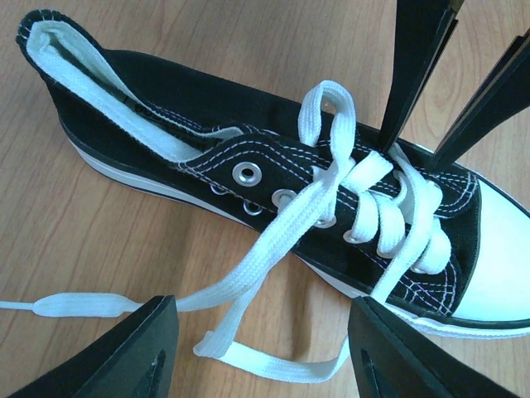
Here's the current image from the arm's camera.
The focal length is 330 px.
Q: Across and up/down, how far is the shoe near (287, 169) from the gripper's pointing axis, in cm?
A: 0.8 cm right, 3.5 cm up
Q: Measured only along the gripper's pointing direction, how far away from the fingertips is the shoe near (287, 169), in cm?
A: Approximately 3.2 cm
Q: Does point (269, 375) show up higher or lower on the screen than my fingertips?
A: Lower
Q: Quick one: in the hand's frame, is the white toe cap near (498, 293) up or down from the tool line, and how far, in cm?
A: 2.1 cm down
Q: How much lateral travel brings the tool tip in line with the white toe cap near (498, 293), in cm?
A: 9.8 cm right
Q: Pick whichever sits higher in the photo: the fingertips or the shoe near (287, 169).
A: The shoe near (287, 169)
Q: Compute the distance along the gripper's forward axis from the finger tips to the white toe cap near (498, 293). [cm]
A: Approximately 3.4 cm
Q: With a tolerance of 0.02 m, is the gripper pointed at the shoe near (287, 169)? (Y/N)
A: N
